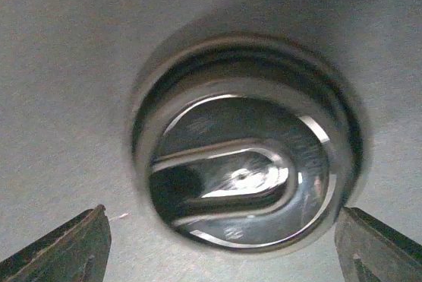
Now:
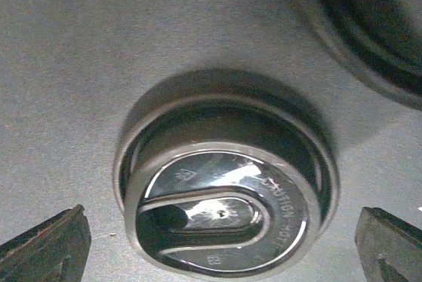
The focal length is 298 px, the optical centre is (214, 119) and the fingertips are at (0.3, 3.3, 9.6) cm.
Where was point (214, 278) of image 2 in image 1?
[234, 254]
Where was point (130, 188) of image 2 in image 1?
[141, 143]
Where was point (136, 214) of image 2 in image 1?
[149, 173]
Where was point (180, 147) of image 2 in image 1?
[193, 90]
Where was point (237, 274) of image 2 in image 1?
[259, 249]
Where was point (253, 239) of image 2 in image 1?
[276, 204]
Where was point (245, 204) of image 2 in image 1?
[266, 161]
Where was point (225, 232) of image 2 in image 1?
[245, 199]
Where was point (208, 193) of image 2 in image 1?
[225, 147]
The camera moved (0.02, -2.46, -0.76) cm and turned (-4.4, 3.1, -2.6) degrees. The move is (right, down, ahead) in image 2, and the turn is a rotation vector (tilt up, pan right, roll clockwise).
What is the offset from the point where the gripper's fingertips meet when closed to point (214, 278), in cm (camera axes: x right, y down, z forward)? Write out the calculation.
In image 1: (234, 254)
Lens distortion: small
Corrected for the turn = (234, 254) rotated by (4.4, -3.1, 2.6) degrees = (212, 227)
Disparity in y = 227 - 278 = -51 px
Pixels from centre = 227 - 119 = 108 px
Depth = (focal length * move down - pixels from centre * move ahead) / disparity = (298 * (-2.46) - 108 * (-0.76)) / (-51) = (-733.08 - (-82.08)) / (-51) = -651 / (-51) = 12.8 cm
Right of the camera = (x - centre x) * depth / focal length = (214 - 214) * 12.8 / 298 = 0.0 cm
Down from the camera = (y - centre y) * depth / focal length = (278 - 119) * 12.8 / 298 = 6.8 cm
Offset = (right, down, depth) - fingertips = (0.0, 6.8, 12.8) - (0.3, 3.3, 9.6) = (-0.3, 3.5, 3.2) cm
Between the fingers? no
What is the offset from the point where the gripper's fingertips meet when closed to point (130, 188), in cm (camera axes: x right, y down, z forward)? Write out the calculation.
In image 1: (141, 143)
Lens distortion: small
Corrected for the turn = (141, 143) rotated by (4.4, -3.1, 2.6) degrees = (123, 117)
Disparity in y = 117 - 188 = -71 px
Pixels from centre = 117 - 119 = -2 px
Depth = (focal length * move down - pixels from centre * move ahead) / disparity = (298 * (-2.46) - (-2) * (-0.76)) / (-71) = (-733.08 - 1.52) / (-71) = -734.6 / (-71) = 10.3 cm
Right of the camera = (x - centre x) * depth / focal length = (130 - 214) * 10.3 / 298 = -2.9 cm
Down from the camera = (y - centre y) * depth / focal length = (188 - 119) * 10.3 / 298 = 2.4 cm
Offset = (right, down, depth) - fingertips = (-2.9, 2.4, 10.3) - (0.3, 3.3, 9.6) = (-3.2, -0.9, 0.7) cm
Between the fingers? maybe
